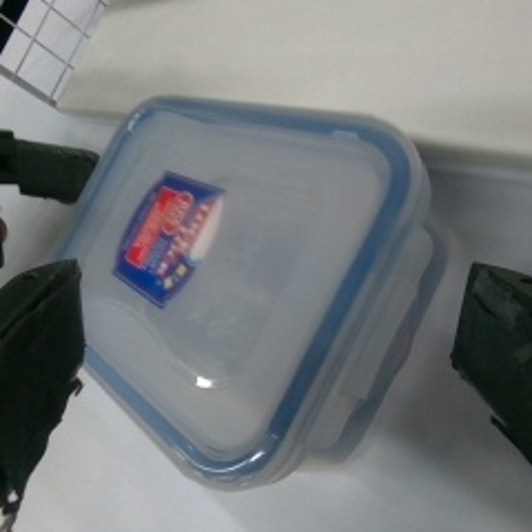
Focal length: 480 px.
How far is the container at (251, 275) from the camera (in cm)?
11.9
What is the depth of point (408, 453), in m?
0.129
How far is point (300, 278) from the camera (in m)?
0.107
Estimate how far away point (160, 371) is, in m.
0.125
